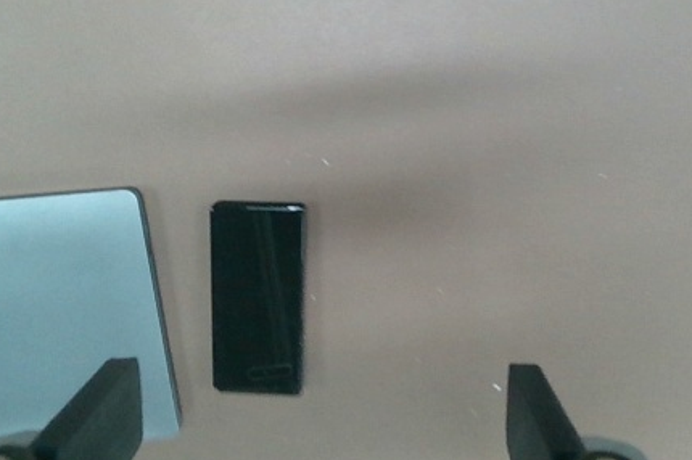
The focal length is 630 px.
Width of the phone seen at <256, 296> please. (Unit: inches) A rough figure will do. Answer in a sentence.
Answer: To grasp the phone seen at <256, 296>, the gripper must open about 3 in.
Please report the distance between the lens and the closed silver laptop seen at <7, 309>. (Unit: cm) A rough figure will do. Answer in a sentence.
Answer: Seen from the camera, the closed silver laptop seen at <7, 309> lies at a depth of 49 cm.
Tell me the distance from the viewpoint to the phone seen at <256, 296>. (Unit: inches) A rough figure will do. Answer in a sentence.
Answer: Relative to the camera, the phone seen at <256, 296> sits at a depth of 19 in.
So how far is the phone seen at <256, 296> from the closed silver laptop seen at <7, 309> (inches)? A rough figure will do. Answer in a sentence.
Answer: The real-world distance between the phone seen at <256, 296> and the closed silver laptop seen at <7, 309> is approximately 8 in.
